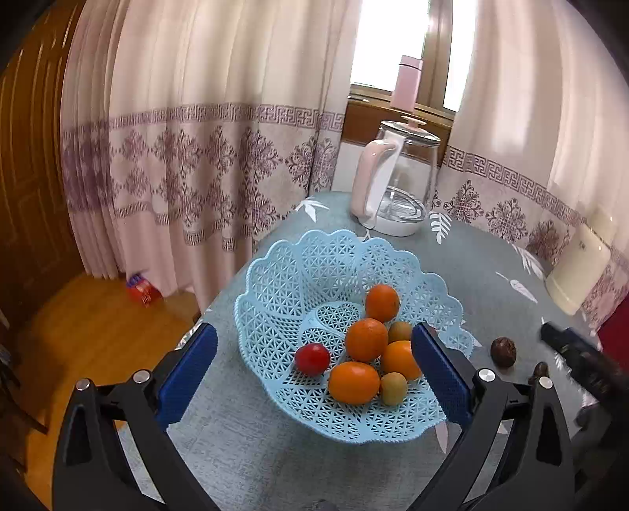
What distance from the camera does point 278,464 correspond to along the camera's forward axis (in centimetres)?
12.5

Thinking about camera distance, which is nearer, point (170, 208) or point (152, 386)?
point (152, 386)

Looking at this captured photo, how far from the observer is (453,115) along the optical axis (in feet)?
1.742

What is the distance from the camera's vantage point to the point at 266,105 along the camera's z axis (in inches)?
20.19

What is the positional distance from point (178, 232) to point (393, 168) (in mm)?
852

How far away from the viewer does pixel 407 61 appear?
1.388 feet

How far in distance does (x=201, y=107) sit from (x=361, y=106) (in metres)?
0.431

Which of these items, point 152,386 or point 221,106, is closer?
point 152,386

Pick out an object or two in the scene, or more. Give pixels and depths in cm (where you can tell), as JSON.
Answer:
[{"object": "glass kettle", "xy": [397, 184]}, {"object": "basket", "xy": [275, 283], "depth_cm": 22.7}, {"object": "pink bottle", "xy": [407, 84], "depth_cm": 46.5}, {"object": "curtains", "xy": [196, 157], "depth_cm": 59.8}]

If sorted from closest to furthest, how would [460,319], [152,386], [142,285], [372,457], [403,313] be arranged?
[152,386] < [372,457] < [460,319] < [403,313] < [142,285]

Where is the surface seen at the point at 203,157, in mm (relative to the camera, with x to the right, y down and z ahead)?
(-320, -294, 614)

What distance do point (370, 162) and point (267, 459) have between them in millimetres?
356

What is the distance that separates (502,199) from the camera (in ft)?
1.600

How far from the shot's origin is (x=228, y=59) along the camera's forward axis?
1.478 feet

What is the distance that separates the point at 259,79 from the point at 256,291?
58.1cm

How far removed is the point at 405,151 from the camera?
0.344m

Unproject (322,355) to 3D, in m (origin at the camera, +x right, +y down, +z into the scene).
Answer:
(0.008, 0.078, 0.184)

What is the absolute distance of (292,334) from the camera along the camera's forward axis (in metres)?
0.223
